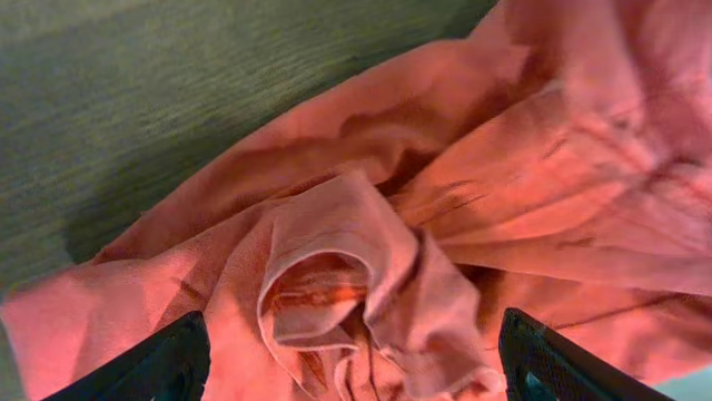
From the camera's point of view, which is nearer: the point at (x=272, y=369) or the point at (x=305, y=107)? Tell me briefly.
The point at (x=272, y=369) is the nearer one.
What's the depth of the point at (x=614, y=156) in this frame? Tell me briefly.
I'd say 18.2 cm.
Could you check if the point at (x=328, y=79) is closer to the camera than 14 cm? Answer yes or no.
no
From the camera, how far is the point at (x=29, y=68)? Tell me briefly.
It's roughly 17.0 cm from the lens.
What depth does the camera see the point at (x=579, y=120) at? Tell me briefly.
The point at (x=579, y=120) sits about 17.6 cm away.
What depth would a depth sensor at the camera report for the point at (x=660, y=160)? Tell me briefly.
Somewhere near 19.1 cm.
